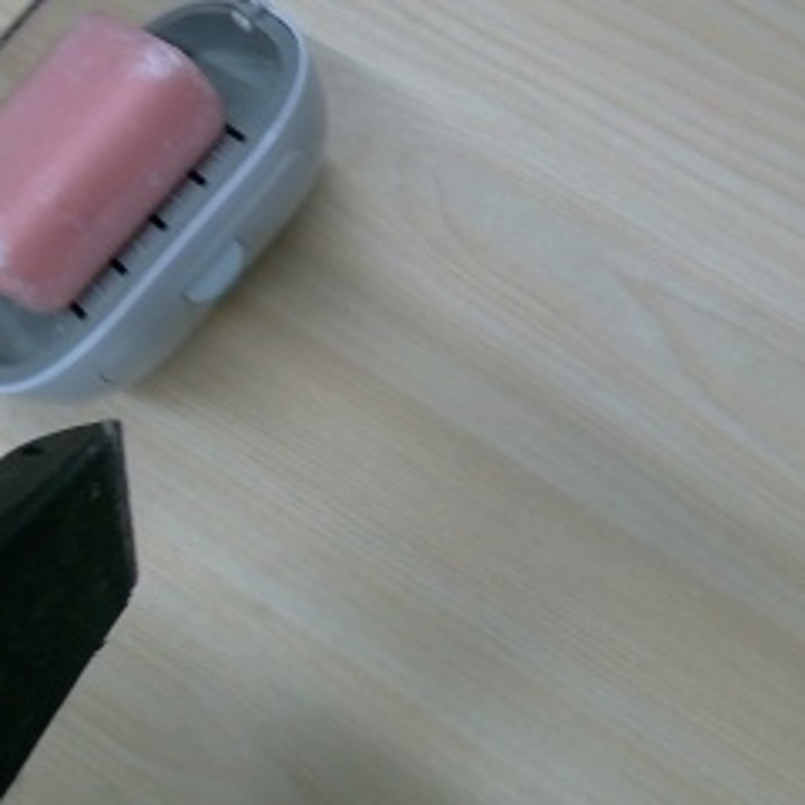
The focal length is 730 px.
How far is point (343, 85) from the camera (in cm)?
24.9
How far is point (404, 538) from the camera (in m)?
0.233
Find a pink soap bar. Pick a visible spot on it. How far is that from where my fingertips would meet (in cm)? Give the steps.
Where the fingertips would meet: pixel (469, 444), depth: about 11.2 cm
Pink soap bar: pixel (102, 129), depth: about 18.7 cm
Ahead = object depth - fingertip depth = 18.7 - 11.2 = 7.5 cm
Right of the fingertips: about -8.8 cm
Down from the fingertips: about -7.7 cm
Distance = sqrt(ahead^2 + right^2 + down^2) = sqrt(7.5^2 + (-8.8)^2 + (-7.7)^2) = 13.9 cm
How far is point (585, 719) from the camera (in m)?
0.226
